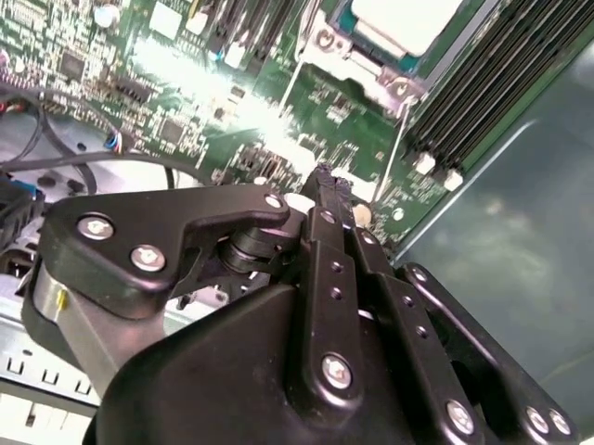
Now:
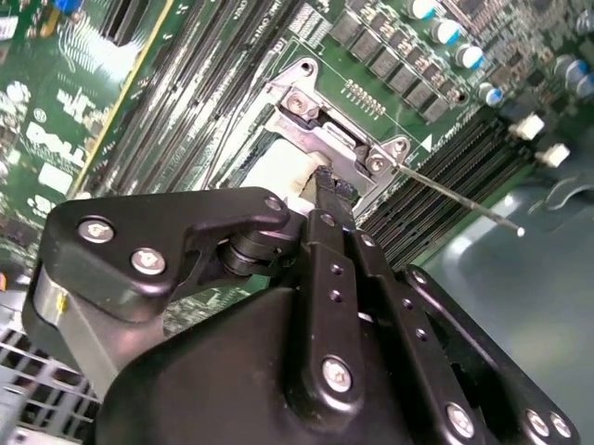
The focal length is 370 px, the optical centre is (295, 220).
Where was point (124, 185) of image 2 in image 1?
[235, 15]
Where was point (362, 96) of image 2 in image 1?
out of view
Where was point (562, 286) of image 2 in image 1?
out of view
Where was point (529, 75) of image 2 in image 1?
out of view
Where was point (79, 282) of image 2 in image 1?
on the gripper
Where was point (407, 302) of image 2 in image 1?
on the gripper
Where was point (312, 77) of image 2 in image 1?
out of view
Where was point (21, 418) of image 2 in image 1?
hidden
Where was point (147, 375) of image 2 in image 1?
on the gripper
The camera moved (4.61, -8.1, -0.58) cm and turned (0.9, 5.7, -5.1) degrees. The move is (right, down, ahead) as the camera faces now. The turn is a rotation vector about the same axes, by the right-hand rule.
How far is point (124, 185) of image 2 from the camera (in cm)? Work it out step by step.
Same point in image 1: (235, 15)
Lens distortion: small
Corrected for the turn = (235, 15) rotated by (-0.9, -5.7, 5.1) degrees = (216, 13)
Shift in y = 13 − 185 = -172 px
Pixels from centre = 13 − 220 = -207 px
Depth = (focal length × move down − pixels from centre × move ahead) / shift = (370 × (-8.1) − (-207) × (-0.58)) / (-172) = (-2997 − 120.06) / (-172) = -3117.06 / (-172) = 18.1 cm
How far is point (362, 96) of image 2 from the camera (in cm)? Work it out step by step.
Same point in image 1: out of view, so can't triangulate
Depth by eye ≈ 15.9 cm
